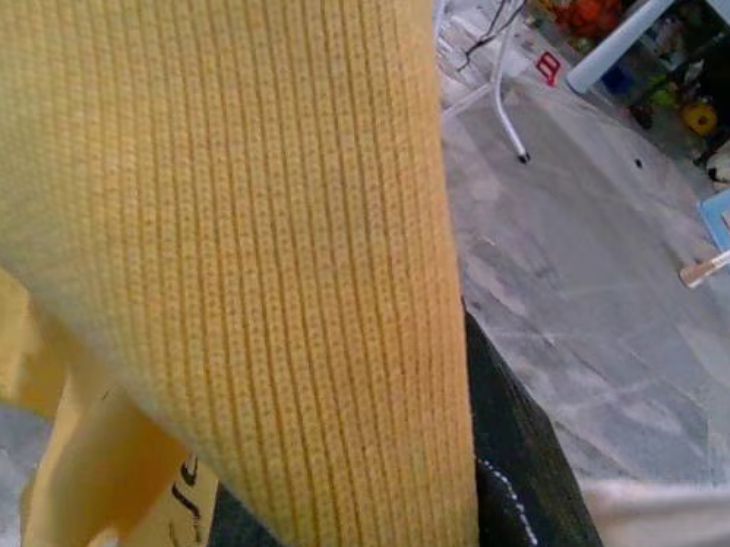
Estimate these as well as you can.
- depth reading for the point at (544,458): 65 millimetres
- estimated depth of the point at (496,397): 70 millimetres
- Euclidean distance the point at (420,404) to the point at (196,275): 26 millimetres
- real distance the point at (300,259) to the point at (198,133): 17 millimetres
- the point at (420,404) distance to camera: 61 millimetres
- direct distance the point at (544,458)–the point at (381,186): 34 millimetres
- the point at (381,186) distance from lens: 62 millimetres
